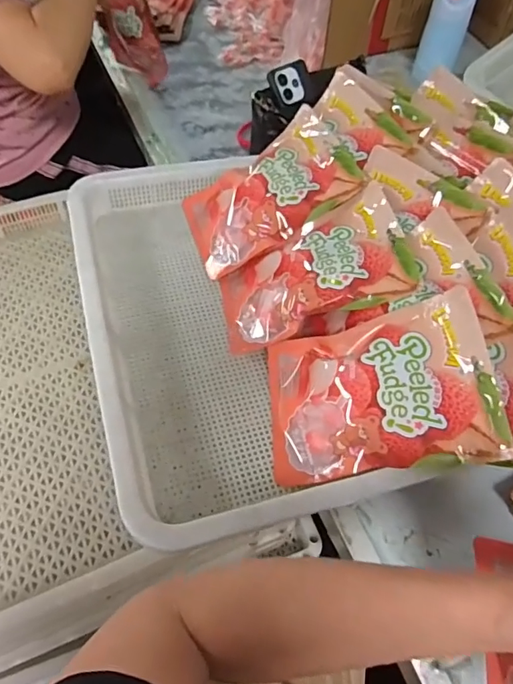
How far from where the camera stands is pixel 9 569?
46.5 cm

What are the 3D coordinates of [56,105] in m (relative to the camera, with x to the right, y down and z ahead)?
(-0.398, -0.469, 0.981)

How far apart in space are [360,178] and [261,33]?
760 mm

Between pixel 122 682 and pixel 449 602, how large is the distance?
0.565 ft

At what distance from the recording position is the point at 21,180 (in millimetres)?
1023

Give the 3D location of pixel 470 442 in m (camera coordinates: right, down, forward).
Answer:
(0.188, 0.089, 0.427)

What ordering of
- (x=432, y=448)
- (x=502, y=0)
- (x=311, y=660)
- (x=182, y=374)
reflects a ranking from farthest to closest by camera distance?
(x=502, y=0), (x=182, y=374), (x=432, y=448), (x=311, y=660)

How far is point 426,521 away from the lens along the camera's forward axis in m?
0.51

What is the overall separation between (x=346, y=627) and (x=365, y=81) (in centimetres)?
63.5

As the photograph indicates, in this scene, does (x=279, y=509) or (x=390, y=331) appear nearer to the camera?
(x=279, y=509)

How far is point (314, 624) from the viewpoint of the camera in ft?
0.86

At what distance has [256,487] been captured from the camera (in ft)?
1.55

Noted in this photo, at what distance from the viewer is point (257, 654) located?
0.858ft

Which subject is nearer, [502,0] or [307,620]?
[307,620]

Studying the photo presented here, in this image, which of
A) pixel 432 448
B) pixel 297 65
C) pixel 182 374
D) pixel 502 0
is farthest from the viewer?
pixel 502 0

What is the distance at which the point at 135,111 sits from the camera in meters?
0.98

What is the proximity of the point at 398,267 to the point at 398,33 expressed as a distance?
0.85 meters

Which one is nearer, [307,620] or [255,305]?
[307,620]

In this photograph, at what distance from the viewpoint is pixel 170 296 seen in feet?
1.97

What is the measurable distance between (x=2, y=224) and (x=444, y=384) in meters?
0.63

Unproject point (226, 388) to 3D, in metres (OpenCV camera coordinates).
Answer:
(-0.033, 0.052, 0.535)

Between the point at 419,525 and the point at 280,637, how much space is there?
0.29m

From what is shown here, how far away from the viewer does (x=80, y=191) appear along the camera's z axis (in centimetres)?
62.9
